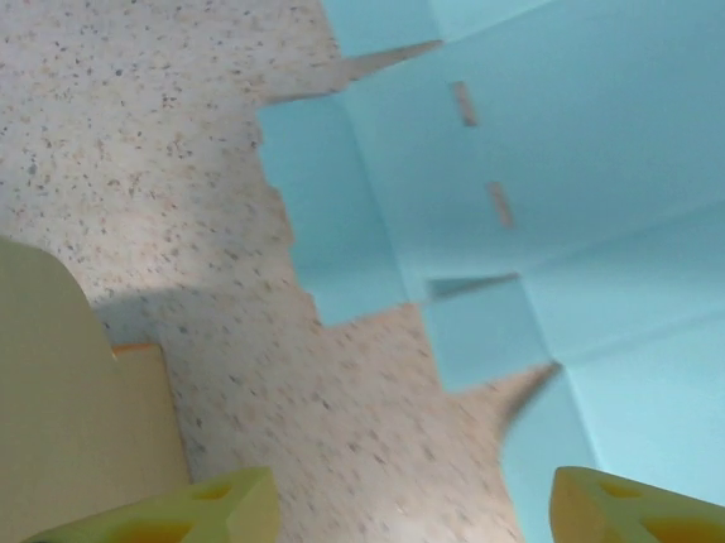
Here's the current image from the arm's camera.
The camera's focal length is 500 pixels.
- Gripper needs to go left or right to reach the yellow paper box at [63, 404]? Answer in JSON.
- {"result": "left"}
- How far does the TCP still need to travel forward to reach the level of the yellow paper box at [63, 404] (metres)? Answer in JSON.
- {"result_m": 0.049}
